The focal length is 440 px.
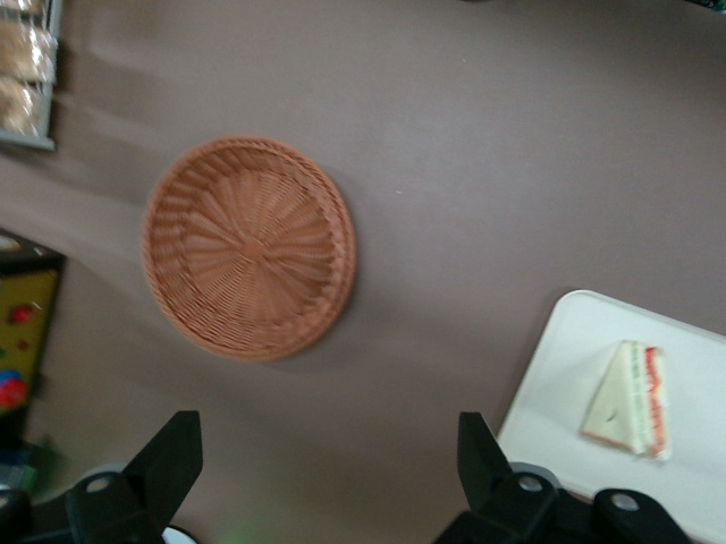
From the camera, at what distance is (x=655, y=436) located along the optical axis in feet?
1.85

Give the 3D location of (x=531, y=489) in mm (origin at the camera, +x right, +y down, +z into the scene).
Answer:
(38, 49, 101)

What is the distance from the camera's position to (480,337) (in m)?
0.60

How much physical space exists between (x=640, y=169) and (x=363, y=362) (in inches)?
17.09

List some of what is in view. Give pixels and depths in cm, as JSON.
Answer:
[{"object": "tray", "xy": [566, 363], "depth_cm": 58.3}, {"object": "empty basket", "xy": [251, 247], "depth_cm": 61.1}, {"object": "sandwich", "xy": [630, 400], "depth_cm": 57.5}]

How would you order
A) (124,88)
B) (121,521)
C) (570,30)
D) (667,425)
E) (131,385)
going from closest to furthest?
1. (121,521)
2. (570,30)
3. (667,425)
4. (124,88)
5. (131,385)

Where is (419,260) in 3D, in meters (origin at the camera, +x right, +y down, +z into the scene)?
(0.071, -0.024, 0.593)

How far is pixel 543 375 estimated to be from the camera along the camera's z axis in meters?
0.59

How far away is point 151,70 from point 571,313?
0.66 metres

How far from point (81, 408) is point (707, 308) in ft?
3.00

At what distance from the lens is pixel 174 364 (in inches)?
26.22

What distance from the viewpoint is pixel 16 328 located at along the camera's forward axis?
621 millimetres

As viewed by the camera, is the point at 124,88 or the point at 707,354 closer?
the point at 707,354

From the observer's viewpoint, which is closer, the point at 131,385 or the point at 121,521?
the point at 121,521

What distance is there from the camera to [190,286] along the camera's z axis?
2.059 feet

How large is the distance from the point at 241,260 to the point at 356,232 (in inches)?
6.59

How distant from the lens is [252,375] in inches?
25.59

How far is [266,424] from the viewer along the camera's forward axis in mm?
658
